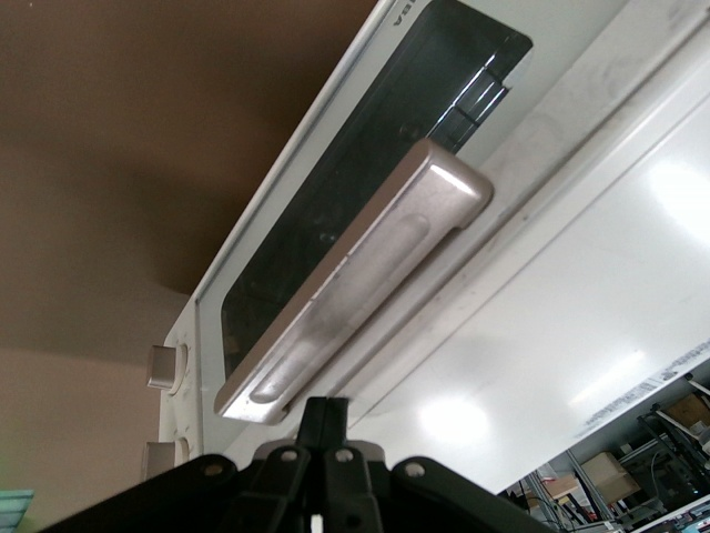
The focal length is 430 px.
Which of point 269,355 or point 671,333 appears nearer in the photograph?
point 269,355

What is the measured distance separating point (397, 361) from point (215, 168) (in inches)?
8.43

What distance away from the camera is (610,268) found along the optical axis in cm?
14.2

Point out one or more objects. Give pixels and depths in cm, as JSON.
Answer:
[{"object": "handle", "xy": [356, 278], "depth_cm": 13.7}, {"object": "door", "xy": [333, 211], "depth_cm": 29.4}]

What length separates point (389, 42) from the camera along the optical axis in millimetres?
217

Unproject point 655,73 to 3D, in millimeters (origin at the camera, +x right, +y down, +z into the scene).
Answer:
(72, -47, 103)

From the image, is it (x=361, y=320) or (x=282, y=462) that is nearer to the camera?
(x=282, y=462)

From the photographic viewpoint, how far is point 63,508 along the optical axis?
1.799 ft

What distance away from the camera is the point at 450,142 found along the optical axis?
225 mm

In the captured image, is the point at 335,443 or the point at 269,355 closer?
the point at 335,443

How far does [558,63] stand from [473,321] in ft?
0.273

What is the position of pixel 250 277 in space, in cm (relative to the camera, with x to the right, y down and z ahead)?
(-7.4, 0.7, 28.9)

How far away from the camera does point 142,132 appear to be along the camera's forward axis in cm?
26.6

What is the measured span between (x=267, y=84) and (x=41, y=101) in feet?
0.416

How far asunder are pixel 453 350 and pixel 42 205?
0.925ft

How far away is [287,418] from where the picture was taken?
176mm

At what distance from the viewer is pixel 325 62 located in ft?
0.888

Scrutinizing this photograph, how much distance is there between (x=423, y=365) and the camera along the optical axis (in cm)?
15.1
